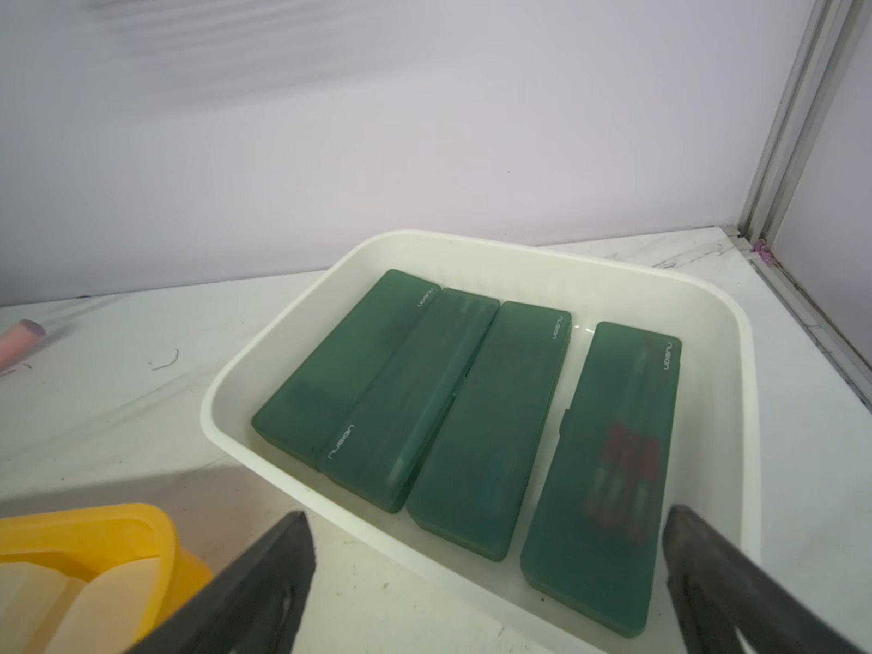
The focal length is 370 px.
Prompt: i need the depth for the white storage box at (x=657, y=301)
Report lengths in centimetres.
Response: 30.6 cm, roughly.

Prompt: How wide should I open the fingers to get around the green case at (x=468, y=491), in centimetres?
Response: roughly 7.0 cm

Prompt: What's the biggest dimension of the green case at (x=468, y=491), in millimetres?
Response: 196 mm.

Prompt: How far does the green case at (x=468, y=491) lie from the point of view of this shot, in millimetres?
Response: It's about 243 mm away.

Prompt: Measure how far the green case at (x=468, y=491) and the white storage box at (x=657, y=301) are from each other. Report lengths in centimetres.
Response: roughly 20.7 cm

